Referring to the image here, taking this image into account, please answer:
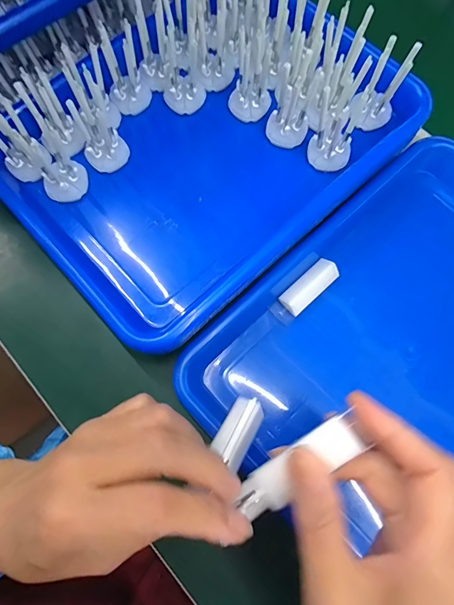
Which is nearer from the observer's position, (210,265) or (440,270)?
(210,265)

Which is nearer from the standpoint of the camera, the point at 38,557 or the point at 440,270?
the point at 38,557

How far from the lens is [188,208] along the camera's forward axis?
31.0 cm

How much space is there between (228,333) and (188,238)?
0.287ft

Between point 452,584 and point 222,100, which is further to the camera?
point 222,100

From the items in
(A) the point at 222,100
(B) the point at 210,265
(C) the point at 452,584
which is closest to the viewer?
(C) the point at 452,584

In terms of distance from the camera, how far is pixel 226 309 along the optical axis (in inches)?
11.16

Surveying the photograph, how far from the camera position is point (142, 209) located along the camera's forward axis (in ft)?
1.010

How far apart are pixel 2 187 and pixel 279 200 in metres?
0.244

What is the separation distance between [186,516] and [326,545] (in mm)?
64

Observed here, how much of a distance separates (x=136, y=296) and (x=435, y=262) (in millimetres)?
286

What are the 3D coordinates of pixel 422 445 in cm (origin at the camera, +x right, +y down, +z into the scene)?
(8.8, 6.5, 16.0)

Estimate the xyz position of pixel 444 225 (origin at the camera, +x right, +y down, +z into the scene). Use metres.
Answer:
(0.211, -0.075, 0.351)

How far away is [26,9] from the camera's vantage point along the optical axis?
0.273m

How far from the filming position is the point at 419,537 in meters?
0.145

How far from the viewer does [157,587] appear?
0.307 m

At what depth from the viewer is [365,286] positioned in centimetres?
34.3

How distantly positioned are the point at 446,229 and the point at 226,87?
25.3cm

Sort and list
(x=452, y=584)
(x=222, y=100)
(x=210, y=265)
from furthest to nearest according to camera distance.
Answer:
(x=222, y=100)
(x=210, y=265)
(x=452, y=584)

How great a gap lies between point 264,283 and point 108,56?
227 mm

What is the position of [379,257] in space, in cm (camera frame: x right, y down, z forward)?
(14.6, -4.3, 34.4)

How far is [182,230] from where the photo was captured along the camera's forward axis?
302 mm

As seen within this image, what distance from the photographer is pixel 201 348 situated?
275 mm
